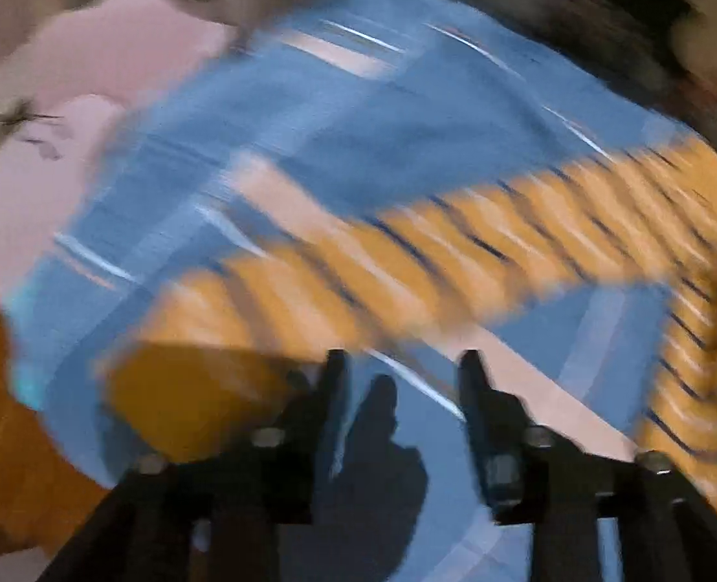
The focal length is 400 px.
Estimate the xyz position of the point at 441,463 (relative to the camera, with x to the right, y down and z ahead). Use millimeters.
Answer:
(38, 83, 176)

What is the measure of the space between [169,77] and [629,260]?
1.986ft

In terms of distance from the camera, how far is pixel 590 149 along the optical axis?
9.97 inches

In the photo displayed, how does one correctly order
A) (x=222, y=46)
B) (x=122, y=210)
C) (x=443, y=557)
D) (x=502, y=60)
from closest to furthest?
(x=443, y=557) < (x=122, y=210) < (x=502, y=60) < (x=222, y=46)

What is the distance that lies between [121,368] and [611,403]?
268 mm

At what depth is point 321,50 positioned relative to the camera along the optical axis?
254 mm

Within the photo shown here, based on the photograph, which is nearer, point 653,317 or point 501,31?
point 653,317

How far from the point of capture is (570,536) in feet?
0.167

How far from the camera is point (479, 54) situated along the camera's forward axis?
0.889ft

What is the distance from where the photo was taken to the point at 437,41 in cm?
27.0

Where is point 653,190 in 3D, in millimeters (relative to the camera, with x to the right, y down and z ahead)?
(214, -70, 228)

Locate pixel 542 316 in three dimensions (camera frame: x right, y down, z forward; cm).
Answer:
(10.3, 1.6, 20.9)

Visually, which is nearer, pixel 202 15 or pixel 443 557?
pixel 443 557

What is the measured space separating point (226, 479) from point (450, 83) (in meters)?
0.278

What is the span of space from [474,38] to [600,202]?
18.0 cm

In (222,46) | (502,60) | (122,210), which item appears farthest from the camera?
(222,46)

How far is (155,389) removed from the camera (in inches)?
6.80

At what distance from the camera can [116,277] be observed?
0.626 feet

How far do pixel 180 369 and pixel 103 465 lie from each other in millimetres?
68

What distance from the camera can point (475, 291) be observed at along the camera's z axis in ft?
0.673

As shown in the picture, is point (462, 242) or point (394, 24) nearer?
point (462, 242)

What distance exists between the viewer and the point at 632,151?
263 mm

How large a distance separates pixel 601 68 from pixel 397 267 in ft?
0.989
